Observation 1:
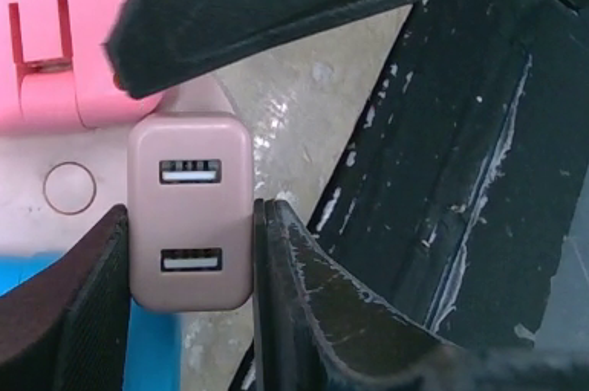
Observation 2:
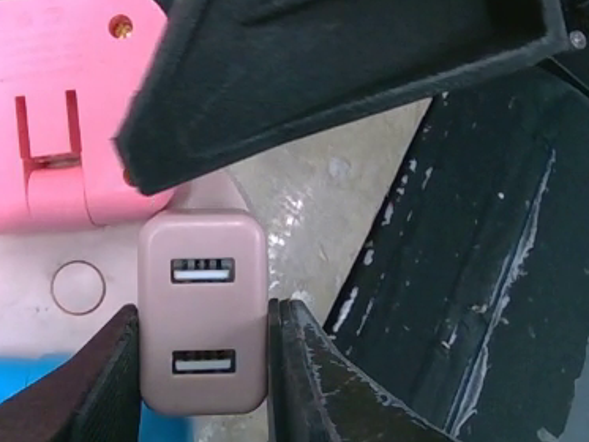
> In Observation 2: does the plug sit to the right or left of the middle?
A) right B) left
B) left
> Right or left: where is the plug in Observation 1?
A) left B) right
A) left
